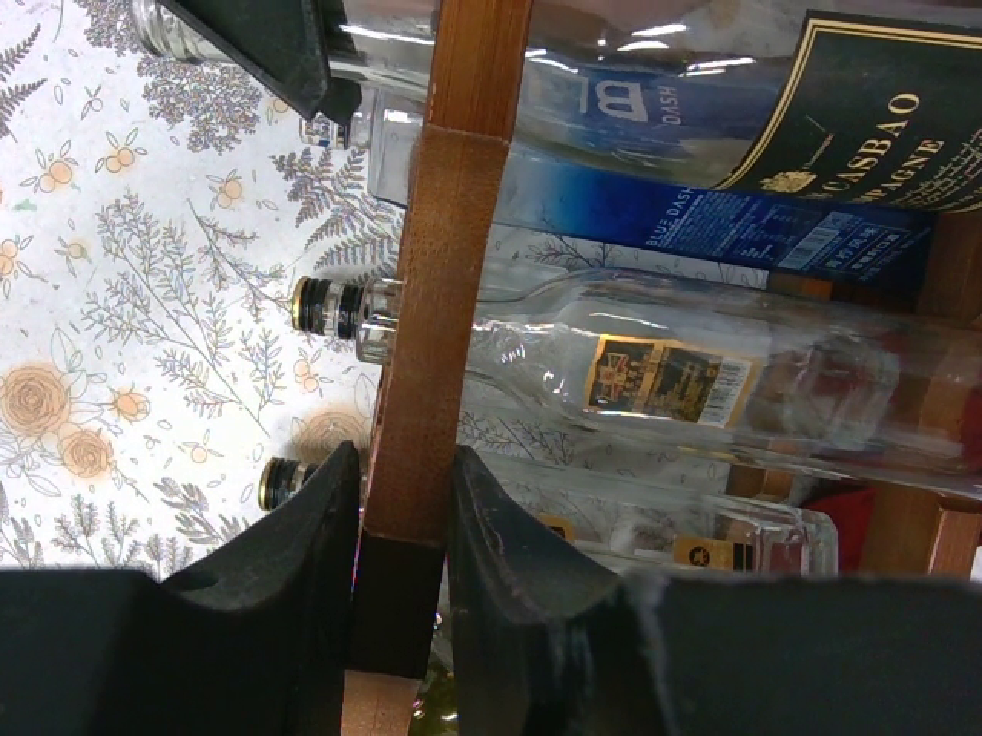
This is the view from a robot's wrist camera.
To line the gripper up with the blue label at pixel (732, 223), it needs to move 13 centimetres right.
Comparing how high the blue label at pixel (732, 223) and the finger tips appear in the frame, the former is higher.
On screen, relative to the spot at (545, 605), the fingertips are higher.
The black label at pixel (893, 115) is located 16 centimetres from the end effector's fingertips.
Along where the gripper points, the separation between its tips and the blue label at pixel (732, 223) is 14 centimetres.
